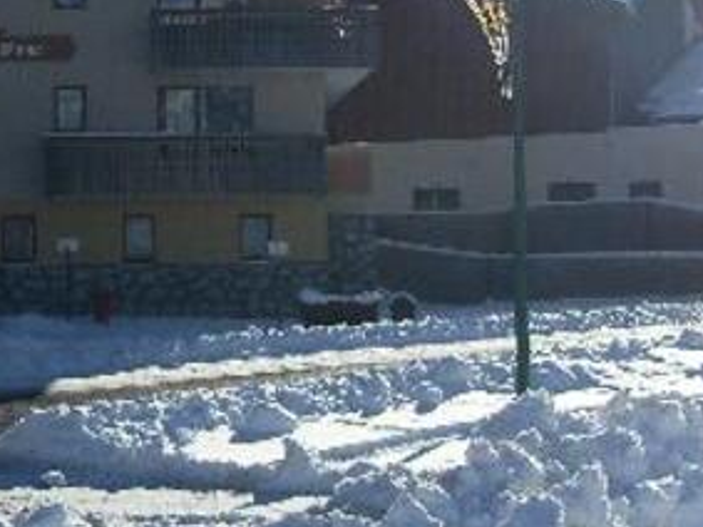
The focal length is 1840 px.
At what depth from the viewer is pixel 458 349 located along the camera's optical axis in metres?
30.5

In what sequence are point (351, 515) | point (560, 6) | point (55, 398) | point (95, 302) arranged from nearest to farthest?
point (351, 515)
point (55, 398)
point (95, 302)
point (560, 6)

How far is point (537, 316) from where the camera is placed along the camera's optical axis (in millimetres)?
36695

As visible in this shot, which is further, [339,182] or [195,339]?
[339,182]

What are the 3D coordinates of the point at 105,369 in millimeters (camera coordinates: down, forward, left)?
(1680, 30275, 3925)

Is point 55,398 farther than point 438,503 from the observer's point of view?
Yes

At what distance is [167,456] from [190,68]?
2633cm

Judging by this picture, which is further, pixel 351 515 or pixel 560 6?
pixel 560 6

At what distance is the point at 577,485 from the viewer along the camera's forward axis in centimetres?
1144

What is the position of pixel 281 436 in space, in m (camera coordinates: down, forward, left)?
(1.67, 18.12, 0.66)

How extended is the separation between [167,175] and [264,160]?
7.09 ft

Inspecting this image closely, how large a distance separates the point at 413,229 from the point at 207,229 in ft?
19.2

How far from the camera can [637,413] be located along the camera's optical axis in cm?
1398

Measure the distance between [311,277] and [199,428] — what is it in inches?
939

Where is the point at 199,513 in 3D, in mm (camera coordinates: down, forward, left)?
(1820, 13786, 1096)

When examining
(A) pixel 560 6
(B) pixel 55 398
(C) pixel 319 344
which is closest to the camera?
(B) pixel 55 398

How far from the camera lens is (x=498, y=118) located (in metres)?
54.3

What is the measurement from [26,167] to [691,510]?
32575 mm

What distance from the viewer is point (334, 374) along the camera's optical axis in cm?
2560

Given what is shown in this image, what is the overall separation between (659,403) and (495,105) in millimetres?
40854

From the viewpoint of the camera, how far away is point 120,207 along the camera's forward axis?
42.2 meters

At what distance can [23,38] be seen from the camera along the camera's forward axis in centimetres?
4219

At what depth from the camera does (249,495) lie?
14802 millimetres
